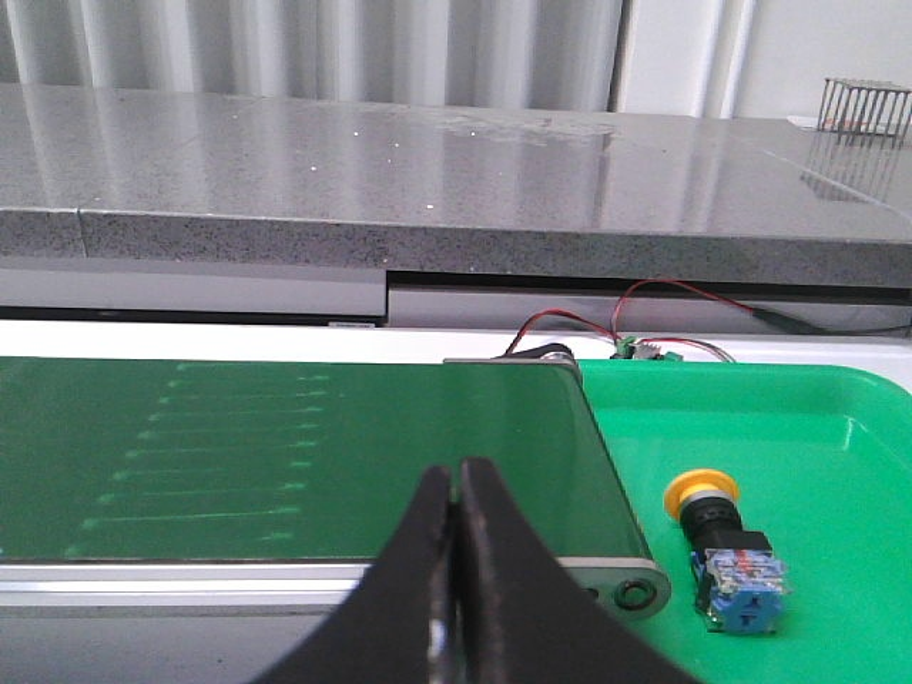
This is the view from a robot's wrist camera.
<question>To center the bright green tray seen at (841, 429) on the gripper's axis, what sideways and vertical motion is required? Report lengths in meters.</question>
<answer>0.255 m to the right, then 0.160 m down</answer>
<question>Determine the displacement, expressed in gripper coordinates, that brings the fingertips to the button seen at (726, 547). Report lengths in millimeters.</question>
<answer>123 mm to the right, then 141 mm down, then 174 mm forward</answer>
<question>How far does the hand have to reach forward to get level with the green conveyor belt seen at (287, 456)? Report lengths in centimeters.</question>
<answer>17.6 cm</answer>
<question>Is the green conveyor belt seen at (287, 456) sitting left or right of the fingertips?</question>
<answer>left</answer>
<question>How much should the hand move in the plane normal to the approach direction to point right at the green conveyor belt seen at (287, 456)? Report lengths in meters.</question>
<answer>0.078 m to the left, then 0.095 m down</answer>
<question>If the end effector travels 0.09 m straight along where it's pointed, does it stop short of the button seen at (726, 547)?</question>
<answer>yep</answer>
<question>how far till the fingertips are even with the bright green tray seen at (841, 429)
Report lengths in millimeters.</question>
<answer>323 mm</answer>
